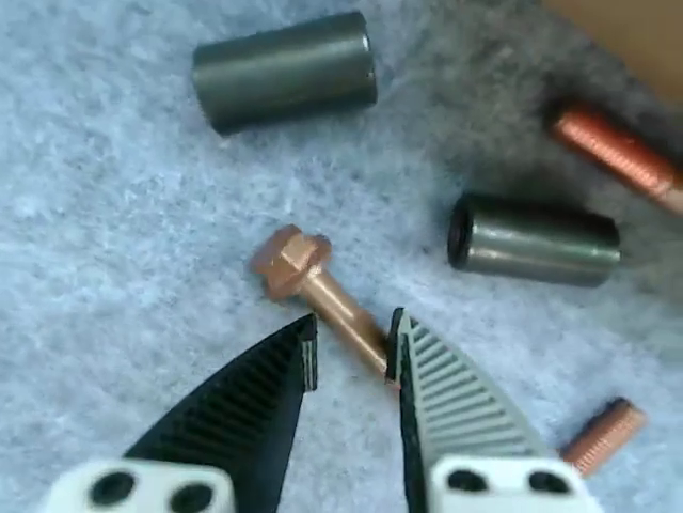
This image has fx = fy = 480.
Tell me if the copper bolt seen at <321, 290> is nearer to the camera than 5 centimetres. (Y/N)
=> N
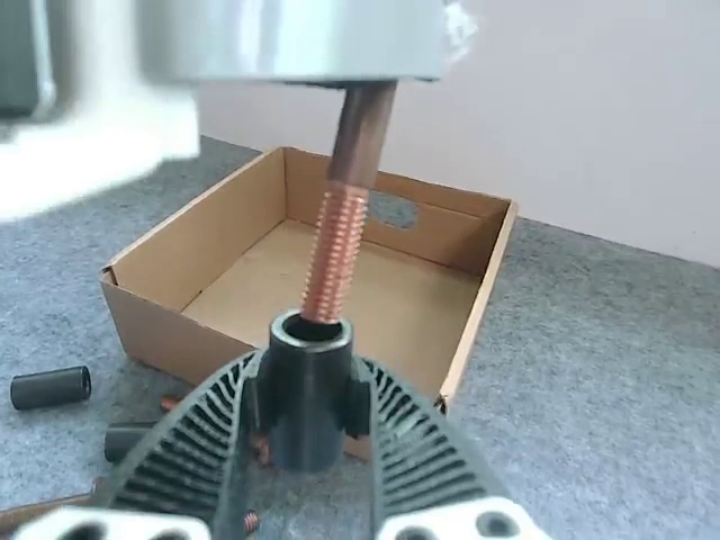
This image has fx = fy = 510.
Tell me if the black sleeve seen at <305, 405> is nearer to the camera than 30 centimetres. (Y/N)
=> Y
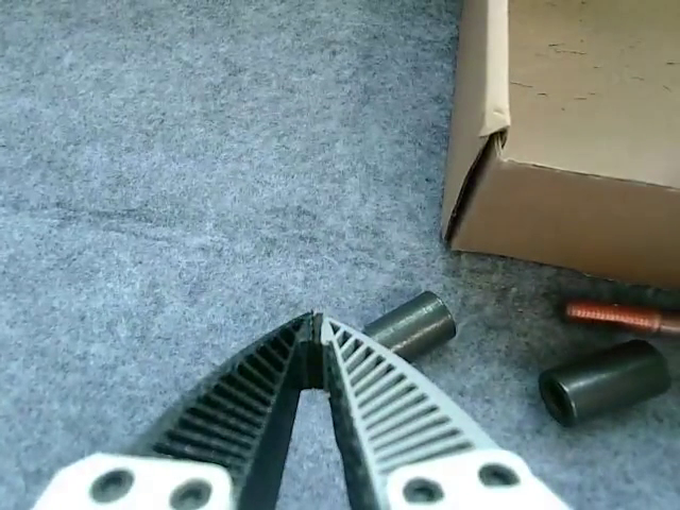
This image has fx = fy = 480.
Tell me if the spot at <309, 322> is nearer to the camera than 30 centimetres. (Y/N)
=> Y
